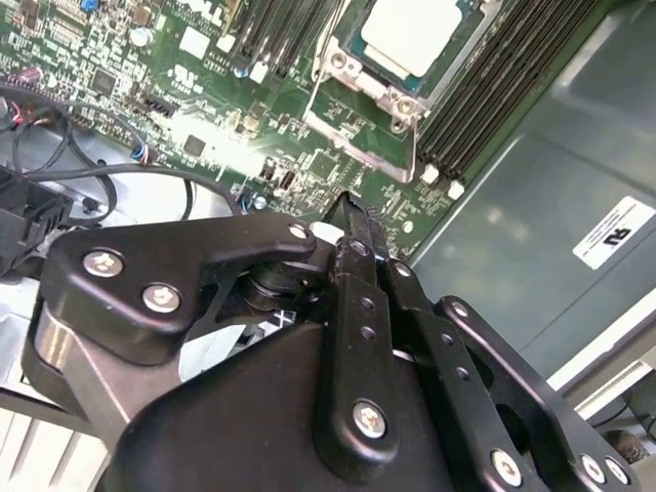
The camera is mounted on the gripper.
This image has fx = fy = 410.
### What depth does the camera see the point at <114, 254> at (cm)? Answer in JSON.
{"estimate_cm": 7.6}

### Can you tell how much farther the camera is from the cpu at <412, 31> than from the point at <182, 248> (cm)? Answer in JSON.
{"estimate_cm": 12.8}

### The point at <509, 381> — depth (cm)? Answer in JSON.
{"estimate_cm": 10.5}

### How far are the point at <182, 248> and the cpu at <412, 31> from each other (cm)? Answer in JSON.
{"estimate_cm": 18.8}

### Tell me: the point at <465, 73> or the point at <321, 464>, which is nearer the camera? Answer in JSON.
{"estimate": "point at <321, 464>"}

### Based on this photo, what's the distance between the point at <442, 355> and the point at <465, 73> (cm)? Answer in JSON.
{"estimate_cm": 19.6}

